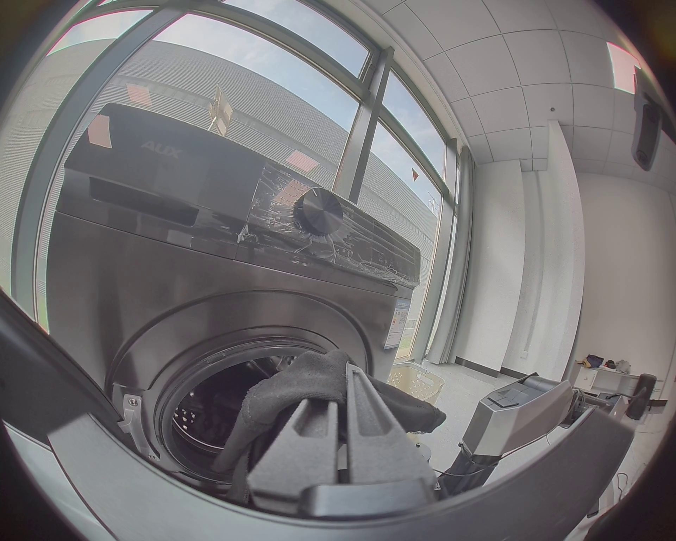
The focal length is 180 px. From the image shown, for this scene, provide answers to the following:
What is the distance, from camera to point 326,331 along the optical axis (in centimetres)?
26.9

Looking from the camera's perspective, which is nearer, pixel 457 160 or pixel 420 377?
pixel 420 377

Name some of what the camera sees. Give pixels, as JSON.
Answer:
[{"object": "bunched cloth", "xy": [310, 376]}]

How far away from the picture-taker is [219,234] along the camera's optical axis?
0.157m

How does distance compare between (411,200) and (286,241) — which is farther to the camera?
(411,200)

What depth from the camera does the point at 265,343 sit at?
207 millimetres

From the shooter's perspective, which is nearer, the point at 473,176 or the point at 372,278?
the point at 372,278

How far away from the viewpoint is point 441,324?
192.1 cm

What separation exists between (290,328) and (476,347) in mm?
2582

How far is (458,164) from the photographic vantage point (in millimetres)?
2069

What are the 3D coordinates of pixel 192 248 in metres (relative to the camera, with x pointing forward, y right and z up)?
(0.145, -0.138, 0.020)

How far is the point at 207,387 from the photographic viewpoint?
40.5 cm

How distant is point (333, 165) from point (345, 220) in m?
0.959

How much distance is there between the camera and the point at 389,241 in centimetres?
33.0

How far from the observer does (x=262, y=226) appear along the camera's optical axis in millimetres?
180

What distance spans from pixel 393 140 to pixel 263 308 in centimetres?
164.6

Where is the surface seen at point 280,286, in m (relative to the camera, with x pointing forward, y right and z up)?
(0.209, -0.068, -0.021)

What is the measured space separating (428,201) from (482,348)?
1899 millimetres
